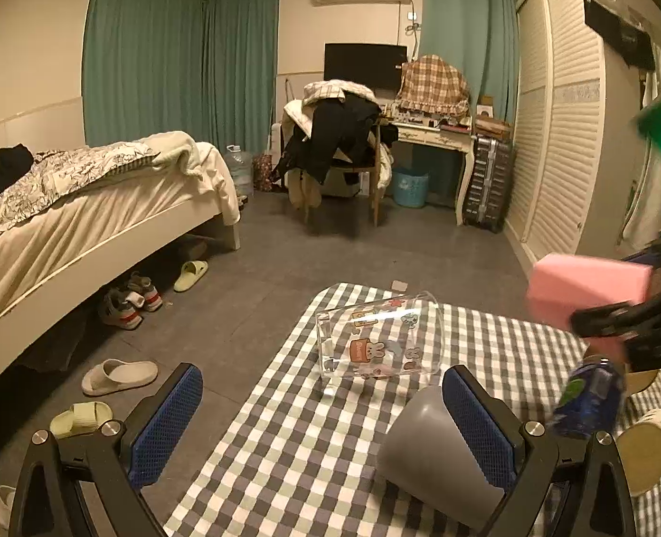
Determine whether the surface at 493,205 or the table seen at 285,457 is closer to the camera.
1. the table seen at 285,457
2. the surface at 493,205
1
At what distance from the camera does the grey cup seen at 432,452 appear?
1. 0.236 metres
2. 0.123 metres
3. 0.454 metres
2
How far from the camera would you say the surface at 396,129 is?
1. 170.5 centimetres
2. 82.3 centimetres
1
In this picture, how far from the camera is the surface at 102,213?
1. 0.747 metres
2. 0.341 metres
1
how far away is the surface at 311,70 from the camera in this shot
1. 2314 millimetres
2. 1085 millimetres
1
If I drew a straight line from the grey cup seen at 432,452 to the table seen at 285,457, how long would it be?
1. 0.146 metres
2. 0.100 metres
2
